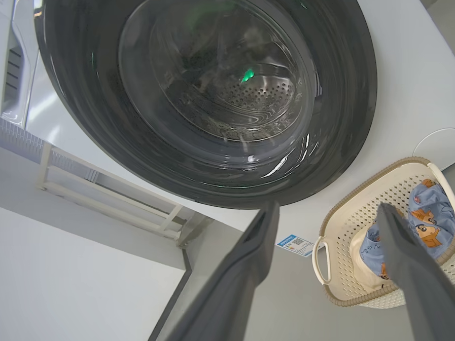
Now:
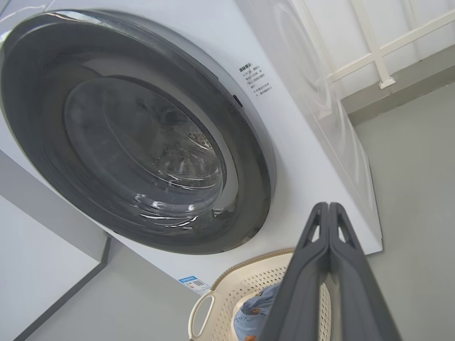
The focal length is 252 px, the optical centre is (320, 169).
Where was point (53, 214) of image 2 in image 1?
[126, 240]
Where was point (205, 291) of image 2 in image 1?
[307, 247]
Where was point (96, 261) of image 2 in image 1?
[182, 270]
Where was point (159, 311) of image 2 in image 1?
[262, 287]
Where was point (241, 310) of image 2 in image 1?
[367, 239]
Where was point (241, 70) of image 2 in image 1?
out of view
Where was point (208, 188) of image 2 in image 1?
[285, 126]
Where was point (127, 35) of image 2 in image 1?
out of view
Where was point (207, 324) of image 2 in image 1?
[331, 268]
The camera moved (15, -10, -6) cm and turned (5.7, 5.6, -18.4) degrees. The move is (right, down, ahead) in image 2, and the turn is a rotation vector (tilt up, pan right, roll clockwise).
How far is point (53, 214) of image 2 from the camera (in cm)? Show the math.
In image 1: (126, 240)
Lens distortion: too large to triangulate
Estimated depth ~ 136.7 cm
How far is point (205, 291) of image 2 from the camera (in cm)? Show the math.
In image 1: (307, 247)
Lens distortion: small
Without the rotation = (307, 247) rotated by (-5.7, -5.6, 18.4) degrees = (252, 264)
Parallax in x = 252 - 205 = 47 px
Pixels from centre = 252 - 320 = -68 px
Depth = (focal length * move right - pixels from centre * move ahead) / parallax = (252 * 15 - (-68) * (-6)) / 47 = (3780 - 408) / 47 = 3372 / 47 = 71.7 cm
